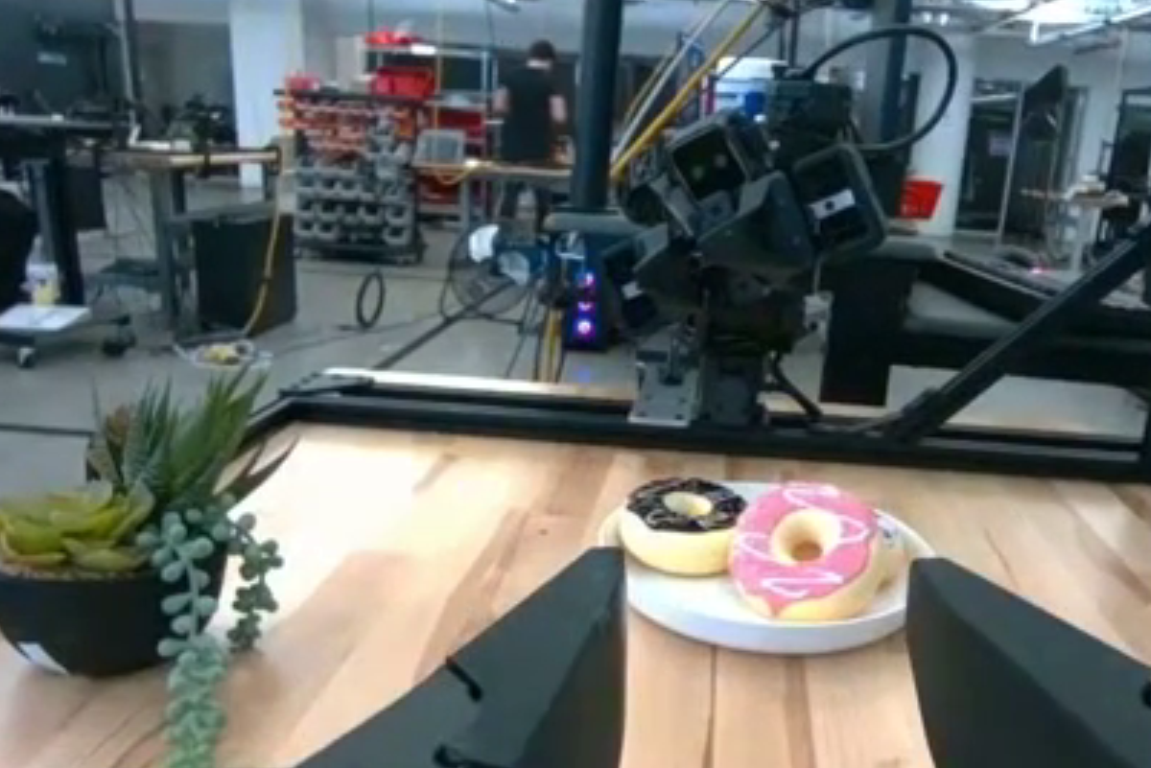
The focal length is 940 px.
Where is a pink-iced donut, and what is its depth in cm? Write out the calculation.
Position in the image: (807, 565)
Edges: (732, 552), (881, 552)
Apparent span = 881 - 732 = 149 px
Actual span ~ 8.4 cm
Distance = focal length * actual span / apparent span = 940 * 8.4 / 149 = 53.0 cm
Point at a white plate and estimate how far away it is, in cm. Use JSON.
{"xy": [692, 605], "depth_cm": 48.2}
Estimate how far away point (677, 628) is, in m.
0.480
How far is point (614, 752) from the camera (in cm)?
9.6
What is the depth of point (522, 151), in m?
4.355
